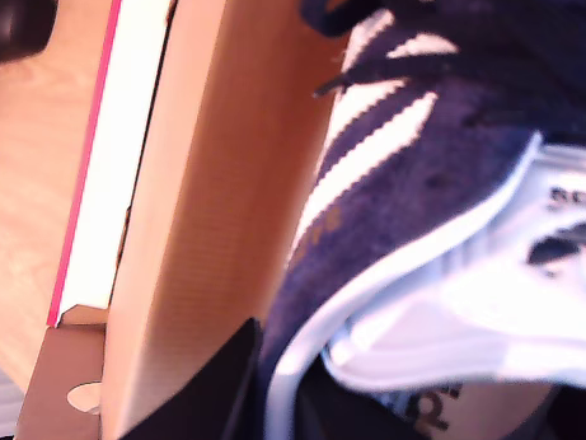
Question: Give the depth of the spot at pixel (371,354) relative to the camera.
Answer: 8.7 centimeters

Question: Calculate the distance from the spot at pixel (245,425) to the spot at pixel (97,322).
Answer: 35.9 centimeters

Question: How far is the spot at pixel (9,171) from me, looking through this camera?
Answer: 56.2 centimeters

Question: Depth reading at the spot at pixel (244,391)?
Answer: 9.8 centimeters

